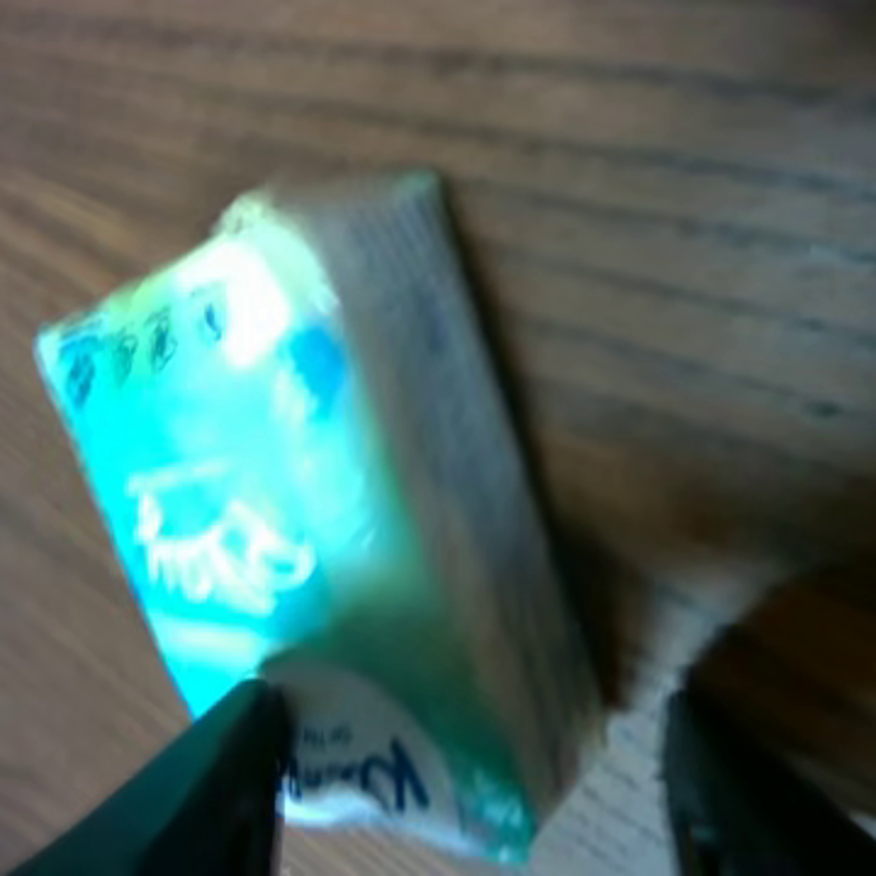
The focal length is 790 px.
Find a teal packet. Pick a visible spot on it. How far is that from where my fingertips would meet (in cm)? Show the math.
Where the fingertips would meet: pixel (490, 724), depth: about 9.5 cm
Teal packet: pixel (273, 390), depth: about 7.6 cm
Forward = object depth - fingertip depth = 7.6 - 9.5 = -1.9 cm
Right of the fingertips: about -2.1 cm
Down from the fingertips: about -3.9 cm
Distance = sqrt(forward^2 + right^2 + down^2) = sqrt((-1.9)^2 + (-2.1)^2 + (-3.9)^2) = 4.8 cm
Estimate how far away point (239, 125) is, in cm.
10.5
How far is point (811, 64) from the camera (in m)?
0.069
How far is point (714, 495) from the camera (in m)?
0.086
